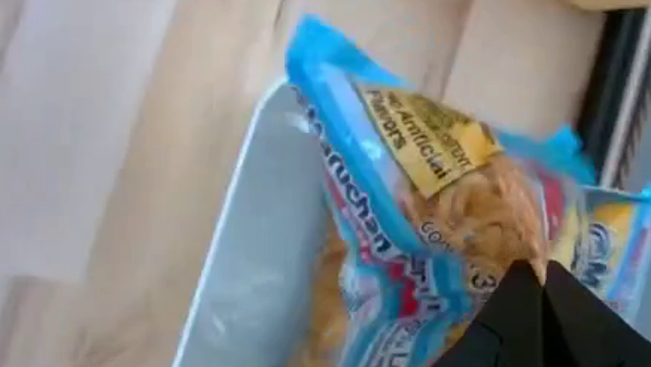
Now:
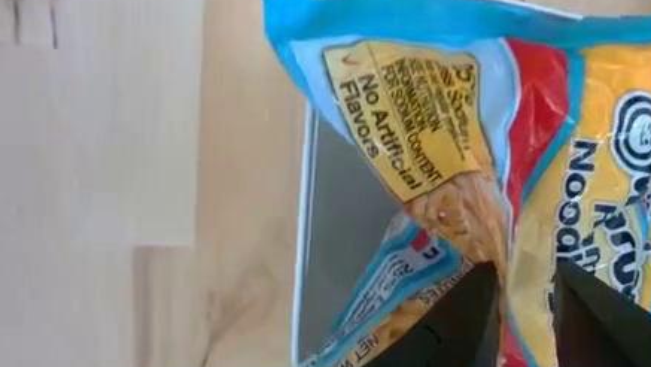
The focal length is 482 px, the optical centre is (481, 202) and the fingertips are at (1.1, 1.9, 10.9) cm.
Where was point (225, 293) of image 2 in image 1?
[99, 335]
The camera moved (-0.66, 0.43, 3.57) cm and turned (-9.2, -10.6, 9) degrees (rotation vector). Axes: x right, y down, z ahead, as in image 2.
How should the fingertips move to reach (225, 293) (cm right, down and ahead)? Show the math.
In image 1: (99, 335)
Lens distortion: small, but the parallax is too slight for a reliable depth
Depth by eye ~ 20.1 cm
Right of the camera = (x - centre x) * depth / focal length = (225 - 481) * 20.1 / 482 = -10.7 cm
Down from the camera = (y - centre y) * depth / focal length = (293 - 202) * 20.1 / 482 = 3.8 cm
Offset = (right, down, depth) - fingertips = (-10.7, 3.8, 20.1) - (1.1, 1.9, 10.9) = (-11.8, 1.9, 9.2) cm
Between the fingers? no
